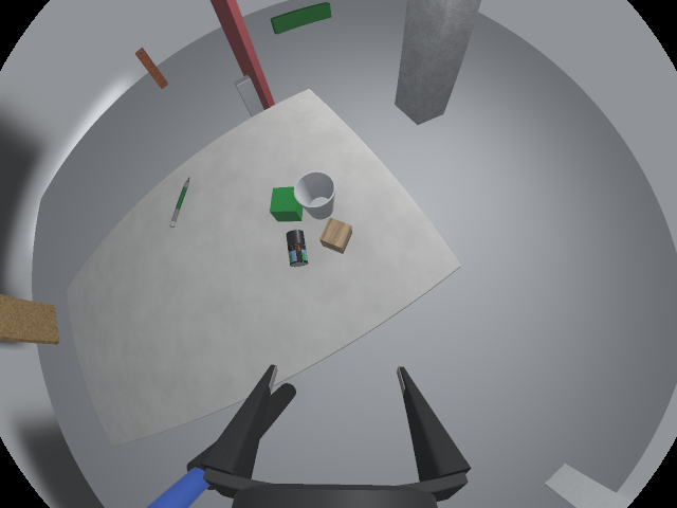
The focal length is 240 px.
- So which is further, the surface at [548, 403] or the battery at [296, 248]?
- I think the surface at [548, 403].
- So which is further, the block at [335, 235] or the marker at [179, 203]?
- I think the marker.
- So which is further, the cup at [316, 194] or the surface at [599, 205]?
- I think the surface at [599, 205].
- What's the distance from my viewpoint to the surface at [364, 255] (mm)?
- Around 437 mm.
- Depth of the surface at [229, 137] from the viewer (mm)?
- Somewhere near 541 mm.
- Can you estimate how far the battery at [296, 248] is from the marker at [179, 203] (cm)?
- About 34.6 cm apart.
